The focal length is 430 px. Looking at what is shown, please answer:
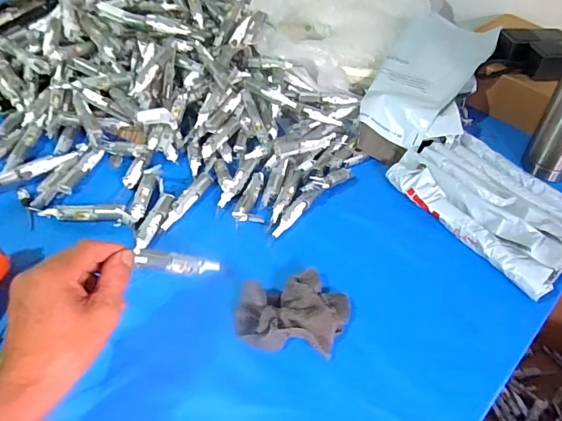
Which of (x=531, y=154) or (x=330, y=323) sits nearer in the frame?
(x=330, y=323)

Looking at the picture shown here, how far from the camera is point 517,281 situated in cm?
49.6

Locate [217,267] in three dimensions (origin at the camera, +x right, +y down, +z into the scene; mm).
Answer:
(-71, 67, 519)

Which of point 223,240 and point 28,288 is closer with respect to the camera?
point 28,288

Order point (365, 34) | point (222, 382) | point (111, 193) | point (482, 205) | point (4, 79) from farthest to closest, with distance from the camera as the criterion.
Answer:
point (365, 34) > point (4, 79) > point (111, 193) > point (482, 205) > point (222, 382)

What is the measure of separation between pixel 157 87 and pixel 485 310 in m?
0.579

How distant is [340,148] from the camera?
679mm

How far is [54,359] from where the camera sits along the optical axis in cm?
34.5

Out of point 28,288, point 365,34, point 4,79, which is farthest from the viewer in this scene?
point 365,34

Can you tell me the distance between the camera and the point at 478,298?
0.497 meters

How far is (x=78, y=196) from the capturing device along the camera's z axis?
24.67 inches

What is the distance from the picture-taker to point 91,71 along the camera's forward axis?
733 millimetres

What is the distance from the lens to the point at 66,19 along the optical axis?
76.3 centimetres

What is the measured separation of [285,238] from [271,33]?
0.428 metres

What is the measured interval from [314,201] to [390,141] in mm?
174

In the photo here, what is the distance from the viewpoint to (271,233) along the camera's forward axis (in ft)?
1.869

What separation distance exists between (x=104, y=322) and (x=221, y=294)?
0.153 meters

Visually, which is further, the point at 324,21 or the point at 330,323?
the point at 324,21

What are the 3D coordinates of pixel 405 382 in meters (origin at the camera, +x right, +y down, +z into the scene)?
(0.130, 0.180, 0.439)

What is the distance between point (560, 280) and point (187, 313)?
456 millimetres

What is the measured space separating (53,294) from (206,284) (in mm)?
182

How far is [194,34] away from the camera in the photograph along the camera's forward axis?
29.33 inches

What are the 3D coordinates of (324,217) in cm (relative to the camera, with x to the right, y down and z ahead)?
(6.1, 1.0, 58.1)
